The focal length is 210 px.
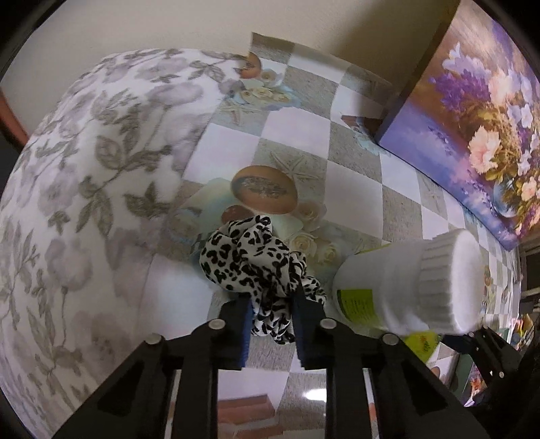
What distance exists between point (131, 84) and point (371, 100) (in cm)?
30.5

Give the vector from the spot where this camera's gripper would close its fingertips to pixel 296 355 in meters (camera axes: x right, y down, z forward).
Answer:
(0.020, 0.056, 0.002)

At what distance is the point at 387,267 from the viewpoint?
0.09 m

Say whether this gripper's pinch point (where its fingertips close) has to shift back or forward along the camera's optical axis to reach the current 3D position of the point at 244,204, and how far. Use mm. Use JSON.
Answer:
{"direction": "forward", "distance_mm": 24}

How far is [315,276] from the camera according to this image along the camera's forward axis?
0.15 meters

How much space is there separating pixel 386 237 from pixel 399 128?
126mm

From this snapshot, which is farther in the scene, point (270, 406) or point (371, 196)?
point (371, 196)

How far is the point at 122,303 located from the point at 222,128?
0.17 meters

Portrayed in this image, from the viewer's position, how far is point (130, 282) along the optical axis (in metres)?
0.12

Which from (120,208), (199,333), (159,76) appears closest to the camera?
(199,333)

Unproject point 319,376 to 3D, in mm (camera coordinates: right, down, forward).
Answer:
(40, 113, 130)

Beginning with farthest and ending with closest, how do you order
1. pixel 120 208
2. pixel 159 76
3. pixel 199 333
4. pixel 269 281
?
1. pixel 159 76
2. pixel 120 208
3. pixel 269 281
4. pixel 199 333

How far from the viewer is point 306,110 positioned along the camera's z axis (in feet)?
0.65

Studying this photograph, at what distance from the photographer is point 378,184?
0.19 meters

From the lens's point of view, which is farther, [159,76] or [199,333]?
[159,76]

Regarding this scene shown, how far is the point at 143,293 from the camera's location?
12.2cm

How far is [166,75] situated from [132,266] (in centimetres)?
22.8

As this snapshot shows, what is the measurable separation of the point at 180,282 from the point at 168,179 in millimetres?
80

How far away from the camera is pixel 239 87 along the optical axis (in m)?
0.19

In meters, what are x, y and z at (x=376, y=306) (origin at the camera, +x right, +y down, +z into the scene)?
(0.058, 0.040, 0.095)

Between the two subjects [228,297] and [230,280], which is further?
[228,297]

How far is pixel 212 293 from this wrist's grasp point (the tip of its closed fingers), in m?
0.04

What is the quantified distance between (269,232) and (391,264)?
7.2 cm

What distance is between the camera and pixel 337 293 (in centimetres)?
13.7

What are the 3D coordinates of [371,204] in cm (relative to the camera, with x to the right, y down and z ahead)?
(9.9, -2.6, 18.0)

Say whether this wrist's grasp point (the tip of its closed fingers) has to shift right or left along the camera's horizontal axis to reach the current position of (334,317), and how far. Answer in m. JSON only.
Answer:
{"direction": "right", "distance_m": 0.051}

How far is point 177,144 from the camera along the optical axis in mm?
156
